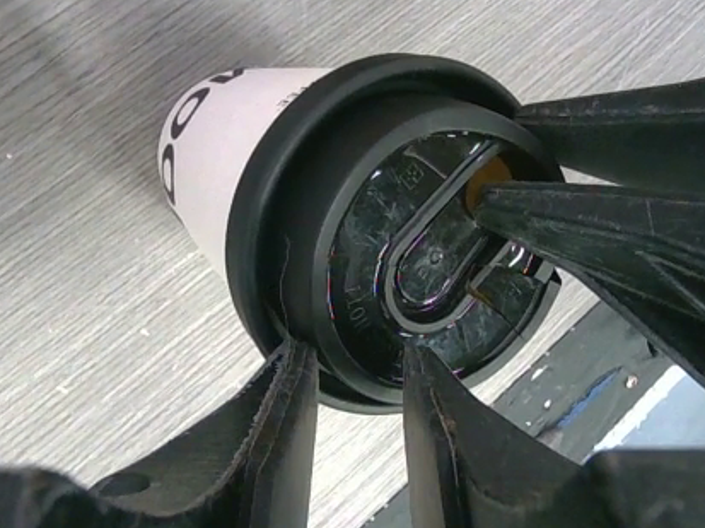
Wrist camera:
How far in the gripper's pointing direction does the round black sip lid at <371, 255> lie beyond the fingertips? Answer in centimetres. Answer: 1.2
Exercise: find the lateral displacement from the fingertips to the round black sip lid at <371, 255>. Answer in centimetres. Count left as positive. Answer: -0.4
